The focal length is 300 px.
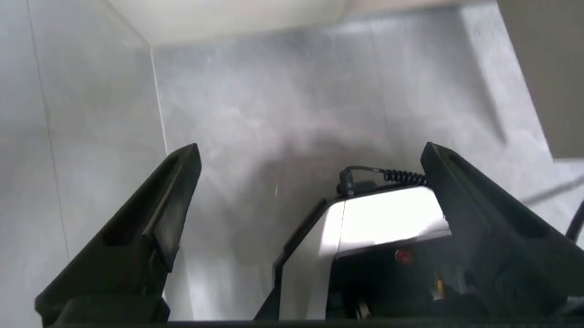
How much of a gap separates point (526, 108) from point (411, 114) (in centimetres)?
32.9

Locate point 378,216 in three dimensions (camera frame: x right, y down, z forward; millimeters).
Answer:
(148, 83, 510)

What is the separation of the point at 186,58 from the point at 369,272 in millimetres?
619

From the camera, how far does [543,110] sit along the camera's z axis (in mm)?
677

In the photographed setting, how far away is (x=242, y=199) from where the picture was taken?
752mm

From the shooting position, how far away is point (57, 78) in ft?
1.15

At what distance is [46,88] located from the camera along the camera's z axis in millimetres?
329

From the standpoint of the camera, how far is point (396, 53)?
2.526ft

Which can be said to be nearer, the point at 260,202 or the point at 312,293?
the point at 312,293

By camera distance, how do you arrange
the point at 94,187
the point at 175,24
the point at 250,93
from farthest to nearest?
1. the point at 250,93
2. the point at 175,24
3. the point at 94,187

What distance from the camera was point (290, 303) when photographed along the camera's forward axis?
51.0 centimetres

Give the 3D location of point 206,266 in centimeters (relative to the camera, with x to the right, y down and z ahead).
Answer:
(-21.7, 25.3, 76.2)

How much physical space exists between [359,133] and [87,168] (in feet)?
1.94

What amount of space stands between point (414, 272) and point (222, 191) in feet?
1.52

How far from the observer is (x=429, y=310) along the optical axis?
0.54m

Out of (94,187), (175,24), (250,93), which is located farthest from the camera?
(250,93)

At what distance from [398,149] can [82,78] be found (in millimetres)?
684

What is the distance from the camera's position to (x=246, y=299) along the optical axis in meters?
0.78

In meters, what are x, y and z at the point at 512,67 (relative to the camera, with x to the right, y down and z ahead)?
(0.596, -0.270, 0.799)

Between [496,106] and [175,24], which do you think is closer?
[175,24]

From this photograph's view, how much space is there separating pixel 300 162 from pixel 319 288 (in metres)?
0.34

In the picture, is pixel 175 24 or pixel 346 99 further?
pixel 346 99

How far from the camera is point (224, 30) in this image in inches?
23.84
